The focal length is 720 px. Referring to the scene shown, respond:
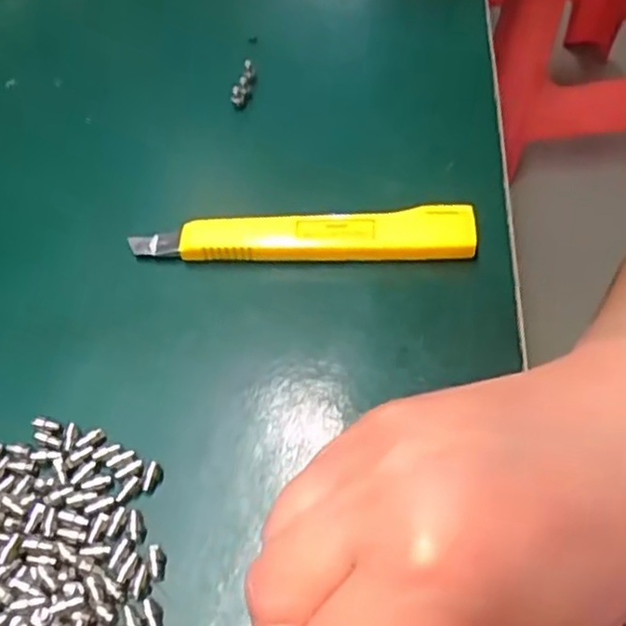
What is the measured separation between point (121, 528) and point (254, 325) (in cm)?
8.7

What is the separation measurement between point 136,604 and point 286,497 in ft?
0.211

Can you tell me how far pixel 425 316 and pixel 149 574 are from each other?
0.426 ft

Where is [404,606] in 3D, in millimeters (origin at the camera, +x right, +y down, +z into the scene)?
(19, 61, 149)

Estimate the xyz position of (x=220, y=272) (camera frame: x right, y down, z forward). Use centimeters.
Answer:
(-3.6, -1.6, 28.3)

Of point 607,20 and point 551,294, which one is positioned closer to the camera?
point 551,294

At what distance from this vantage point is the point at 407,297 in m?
0.271

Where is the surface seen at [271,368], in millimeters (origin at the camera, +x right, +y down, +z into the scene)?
(-15, 20, 259)

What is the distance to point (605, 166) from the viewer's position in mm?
1262

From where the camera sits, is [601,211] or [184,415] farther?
[601,211]

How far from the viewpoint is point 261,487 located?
0.237 metres

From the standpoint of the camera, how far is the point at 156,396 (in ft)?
0.844

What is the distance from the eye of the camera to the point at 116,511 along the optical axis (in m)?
0.230

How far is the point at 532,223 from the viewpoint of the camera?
126.3 cm

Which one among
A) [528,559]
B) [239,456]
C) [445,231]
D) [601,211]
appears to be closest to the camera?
[528,559]

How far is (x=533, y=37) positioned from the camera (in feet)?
4.951

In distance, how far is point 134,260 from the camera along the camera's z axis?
290 mm

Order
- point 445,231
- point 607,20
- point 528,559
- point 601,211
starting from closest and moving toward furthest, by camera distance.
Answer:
point 528,559 → point 445,231 → point 601,211 → point 607,20

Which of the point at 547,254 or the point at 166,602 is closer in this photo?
the point at 166,602

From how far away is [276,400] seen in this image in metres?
0.252

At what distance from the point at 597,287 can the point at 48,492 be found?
1.237 metres

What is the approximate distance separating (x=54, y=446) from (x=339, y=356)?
10.4 centimetres

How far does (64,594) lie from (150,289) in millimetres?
118
